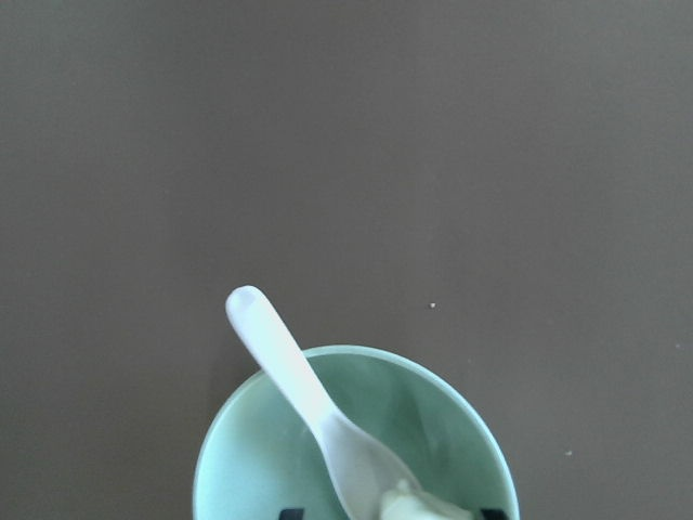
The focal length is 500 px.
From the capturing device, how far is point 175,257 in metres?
0.283

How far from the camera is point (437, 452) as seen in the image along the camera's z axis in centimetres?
22.3

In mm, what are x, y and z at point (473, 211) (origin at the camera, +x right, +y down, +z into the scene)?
(62, -23, 248)

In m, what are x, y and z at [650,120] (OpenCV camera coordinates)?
(0.141, -0.064, 0.233)

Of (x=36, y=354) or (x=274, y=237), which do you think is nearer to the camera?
(x=274, y=237)

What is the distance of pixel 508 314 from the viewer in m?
0.242

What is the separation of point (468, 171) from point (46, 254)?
252mm

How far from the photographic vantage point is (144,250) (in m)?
0.288

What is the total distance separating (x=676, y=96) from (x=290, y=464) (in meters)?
0.250

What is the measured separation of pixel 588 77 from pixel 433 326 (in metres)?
0.141

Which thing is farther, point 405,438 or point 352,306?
point 352,306

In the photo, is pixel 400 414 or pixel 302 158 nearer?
pixel 400 414

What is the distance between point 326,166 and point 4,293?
21.7cm

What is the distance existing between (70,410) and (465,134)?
0.271m

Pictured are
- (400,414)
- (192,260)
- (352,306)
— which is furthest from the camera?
(192,260)

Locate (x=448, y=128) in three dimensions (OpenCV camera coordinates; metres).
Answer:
(0.051, -0.066, 0.253)

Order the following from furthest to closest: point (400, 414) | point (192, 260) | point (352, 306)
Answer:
point (192, 260) > point (352, 306) > point (400, 414)

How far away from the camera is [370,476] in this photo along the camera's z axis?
236mm

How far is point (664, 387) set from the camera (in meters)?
0.225

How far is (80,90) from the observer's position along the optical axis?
0.304 m

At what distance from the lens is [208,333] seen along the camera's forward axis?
27.6cm

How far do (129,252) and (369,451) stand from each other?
174 mm

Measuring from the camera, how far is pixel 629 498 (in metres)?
0.226
